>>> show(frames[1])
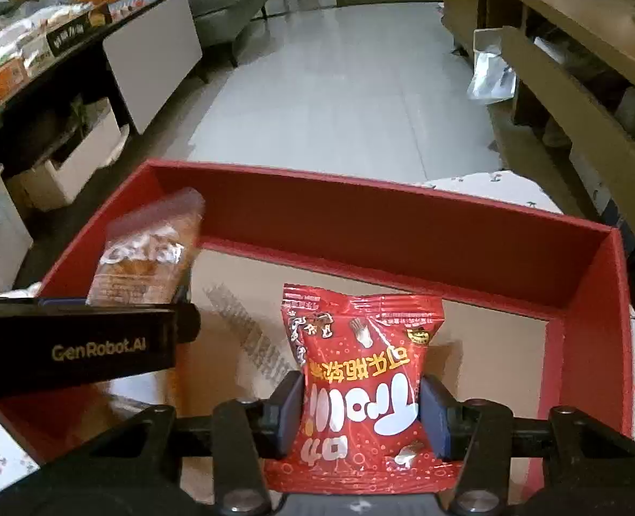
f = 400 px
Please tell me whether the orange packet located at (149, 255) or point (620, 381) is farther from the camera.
The orange packet located at (149, 255)

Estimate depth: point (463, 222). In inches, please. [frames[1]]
7.3 inches

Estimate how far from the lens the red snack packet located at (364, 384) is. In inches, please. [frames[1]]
5.3 inches

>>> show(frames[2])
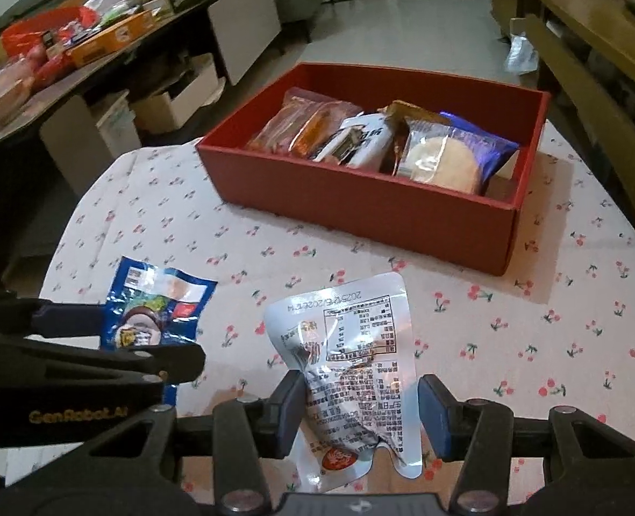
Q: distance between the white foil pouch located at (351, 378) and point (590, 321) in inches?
7.8 inches

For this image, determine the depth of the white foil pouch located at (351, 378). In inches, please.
5.6 inches

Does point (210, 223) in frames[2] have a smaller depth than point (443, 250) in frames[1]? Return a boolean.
False

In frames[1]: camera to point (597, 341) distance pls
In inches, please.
5.4 inches

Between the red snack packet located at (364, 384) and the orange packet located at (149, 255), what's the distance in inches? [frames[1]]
4.6 inches

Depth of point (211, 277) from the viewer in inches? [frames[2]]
13.1 inches

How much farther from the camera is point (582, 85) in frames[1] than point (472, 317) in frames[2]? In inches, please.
2.8 inches

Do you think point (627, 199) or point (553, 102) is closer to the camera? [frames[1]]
Point (627, 199)

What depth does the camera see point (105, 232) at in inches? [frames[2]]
16.4 inches

